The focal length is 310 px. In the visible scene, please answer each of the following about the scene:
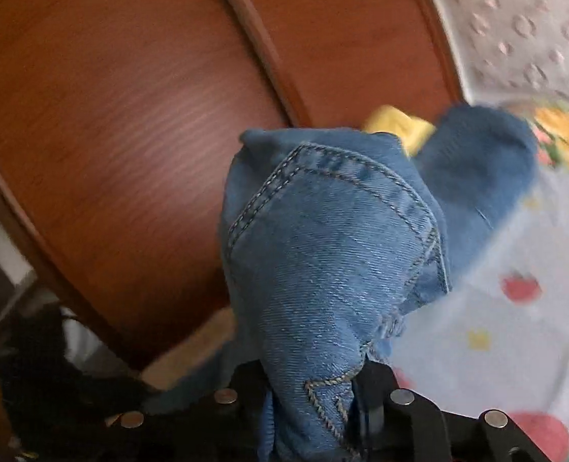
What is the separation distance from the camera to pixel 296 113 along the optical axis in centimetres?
74.8

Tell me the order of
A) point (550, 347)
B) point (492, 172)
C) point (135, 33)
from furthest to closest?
point (135, 33), point (492, 172), point (550, 347)

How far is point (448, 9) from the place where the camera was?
143.0cm

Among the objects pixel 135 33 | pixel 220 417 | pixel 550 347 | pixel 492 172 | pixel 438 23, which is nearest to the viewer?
pixel 220 417

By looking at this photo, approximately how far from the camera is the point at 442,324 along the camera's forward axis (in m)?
0.204

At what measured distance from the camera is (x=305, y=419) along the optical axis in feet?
0.262

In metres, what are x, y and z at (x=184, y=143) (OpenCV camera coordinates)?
(-0.235, -0.205, 0.682)

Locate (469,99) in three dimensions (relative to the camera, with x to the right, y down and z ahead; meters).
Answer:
(1.283, -0.967, 1.791)

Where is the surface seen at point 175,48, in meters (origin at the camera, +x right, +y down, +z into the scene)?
(-0.259, -0.424, 0.604)

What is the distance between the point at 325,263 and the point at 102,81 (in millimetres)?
714

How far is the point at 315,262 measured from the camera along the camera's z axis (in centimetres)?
8.7

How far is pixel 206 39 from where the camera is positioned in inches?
24.72

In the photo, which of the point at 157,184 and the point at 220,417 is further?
the point at 157,184

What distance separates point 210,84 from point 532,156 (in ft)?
2.174

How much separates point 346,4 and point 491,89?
150.4 cm

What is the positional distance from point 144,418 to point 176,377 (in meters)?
0.638

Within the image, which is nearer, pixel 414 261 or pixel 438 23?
pixel 414 261

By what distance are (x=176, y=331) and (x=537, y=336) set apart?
81.5cm

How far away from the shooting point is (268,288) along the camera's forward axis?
0.299 ft

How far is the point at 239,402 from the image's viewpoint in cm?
7.4

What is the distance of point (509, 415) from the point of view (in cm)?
12.9

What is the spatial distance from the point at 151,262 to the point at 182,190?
190mm
